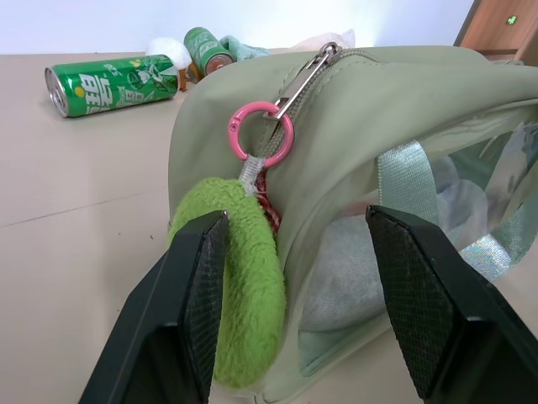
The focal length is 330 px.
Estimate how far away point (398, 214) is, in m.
0.091
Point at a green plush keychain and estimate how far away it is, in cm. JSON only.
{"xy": [255, 294], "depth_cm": 9.3}
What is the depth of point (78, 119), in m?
0.363
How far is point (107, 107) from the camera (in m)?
0.374
